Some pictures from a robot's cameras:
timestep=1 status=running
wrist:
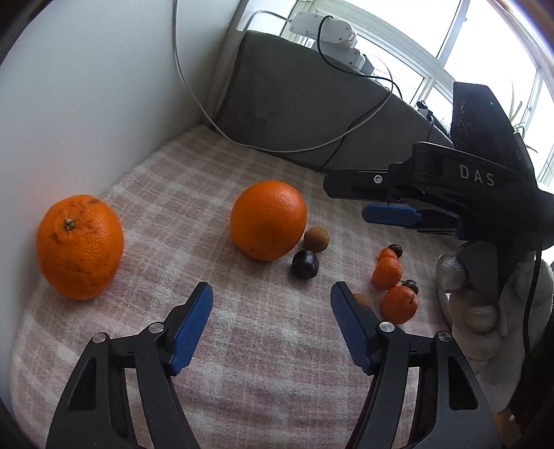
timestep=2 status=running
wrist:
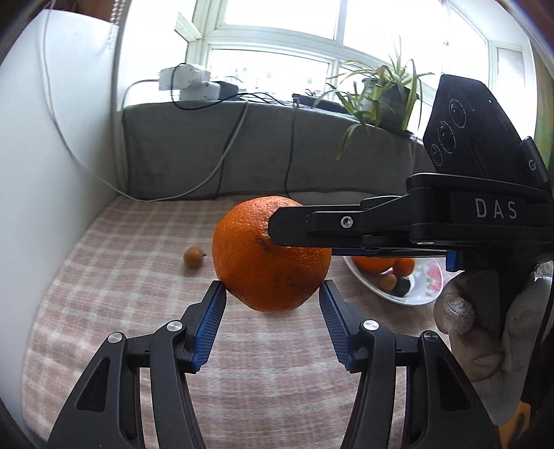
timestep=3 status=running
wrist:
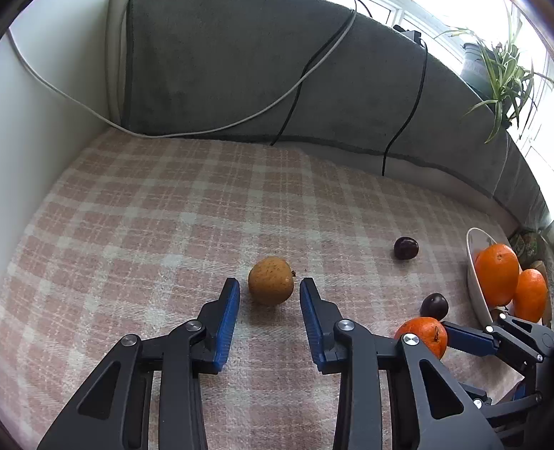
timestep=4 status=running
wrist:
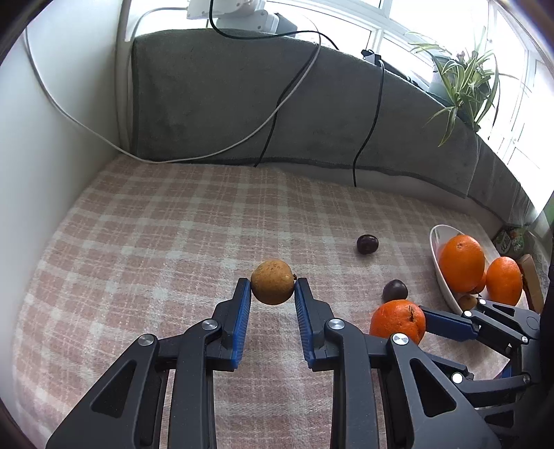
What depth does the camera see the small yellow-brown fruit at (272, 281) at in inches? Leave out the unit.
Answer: 4.5
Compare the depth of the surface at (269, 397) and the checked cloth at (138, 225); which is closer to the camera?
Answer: surface at (269, 397)
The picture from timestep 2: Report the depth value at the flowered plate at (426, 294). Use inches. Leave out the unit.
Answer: 8.9
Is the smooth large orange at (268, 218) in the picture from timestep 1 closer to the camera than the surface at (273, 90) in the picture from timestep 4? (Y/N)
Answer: Y
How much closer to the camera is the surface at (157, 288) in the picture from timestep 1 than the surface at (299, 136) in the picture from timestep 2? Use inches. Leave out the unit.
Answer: 9.6
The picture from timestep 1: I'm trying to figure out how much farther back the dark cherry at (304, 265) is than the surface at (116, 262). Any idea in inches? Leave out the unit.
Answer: 2.9
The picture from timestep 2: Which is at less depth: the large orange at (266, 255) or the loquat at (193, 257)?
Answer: large orange
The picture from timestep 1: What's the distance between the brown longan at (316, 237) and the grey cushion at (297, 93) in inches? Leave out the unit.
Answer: 9.5
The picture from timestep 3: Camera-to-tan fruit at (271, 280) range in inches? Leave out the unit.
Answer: 4.5
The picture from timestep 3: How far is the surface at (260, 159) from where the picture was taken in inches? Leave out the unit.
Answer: 8.8
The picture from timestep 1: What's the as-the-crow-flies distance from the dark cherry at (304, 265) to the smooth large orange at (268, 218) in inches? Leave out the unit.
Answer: 2.2
